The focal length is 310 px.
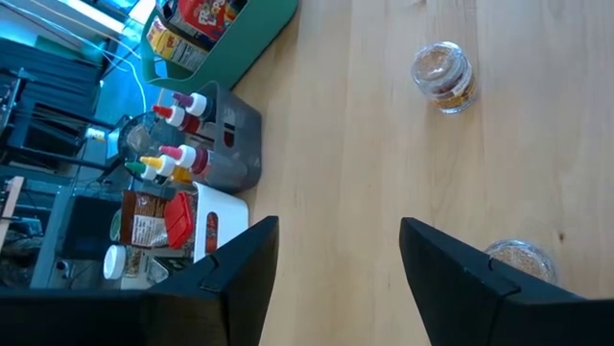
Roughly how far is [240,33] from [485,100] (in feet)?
1.131

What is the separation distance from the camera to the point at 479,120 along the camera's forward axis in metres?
0.261

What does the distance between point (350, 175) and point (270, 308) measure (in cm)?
18.2

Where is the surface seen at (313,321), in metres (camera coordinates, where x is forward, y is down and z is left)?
(0.319, 0.150, -0.004)

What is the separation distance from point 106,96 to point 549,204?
482.9 cm

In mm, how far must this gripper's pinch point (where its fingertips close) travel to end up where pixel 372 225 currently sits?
201

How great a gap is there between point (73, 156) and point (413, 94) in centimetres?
384.9

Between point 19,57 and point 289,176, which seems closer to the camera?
point 289,176

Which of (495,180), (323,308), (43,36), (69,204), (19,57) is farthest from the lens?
(43,36)

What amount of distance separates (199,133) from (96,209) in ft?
8.650

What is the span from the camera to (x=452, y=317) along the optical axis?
0.241 ft

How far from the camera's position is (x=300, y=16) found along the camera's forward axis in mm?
463

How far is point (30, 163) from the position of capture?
2.950 metres

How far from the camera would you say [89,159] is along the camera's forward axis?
3295 mm

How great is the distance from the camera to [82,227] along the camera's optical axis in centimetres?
241.7

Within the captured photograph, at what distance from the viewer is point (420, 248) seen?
0.088m

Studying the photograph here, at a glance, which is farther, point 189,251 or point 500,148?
point 189,251

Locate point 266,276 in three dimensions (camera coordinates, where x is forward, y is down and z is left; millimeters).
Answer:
(87, 28, 12)

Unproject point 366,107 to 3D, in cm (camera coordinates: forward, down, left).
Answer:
(34.2, -7.6, -6.2)

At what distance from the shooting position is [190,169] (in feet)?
1.314

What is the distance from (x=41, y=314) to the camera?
3.5 centimetres

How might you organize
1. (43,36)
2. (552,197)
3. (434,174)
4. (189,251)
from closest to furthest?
(552,197), (434,174), (189,251), (43,36)

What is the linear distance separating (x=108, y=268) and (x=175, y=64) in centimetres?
33.3

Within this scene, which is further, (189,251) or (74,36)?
(74,36)

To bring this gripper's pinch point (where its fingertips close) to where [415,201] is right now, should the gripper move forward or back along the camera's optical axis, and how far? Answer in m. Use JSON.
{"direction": "forward", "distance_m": 0.171}

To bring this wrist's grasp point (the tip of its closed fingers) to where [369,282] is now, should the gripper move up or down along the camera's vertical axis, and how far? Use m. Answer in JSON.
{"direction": "down", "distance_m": 0.080}

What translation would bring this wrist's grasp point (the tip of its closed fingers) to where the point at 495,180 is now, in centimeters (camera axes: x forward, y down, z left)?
(13.3, -1.6, -13.6)
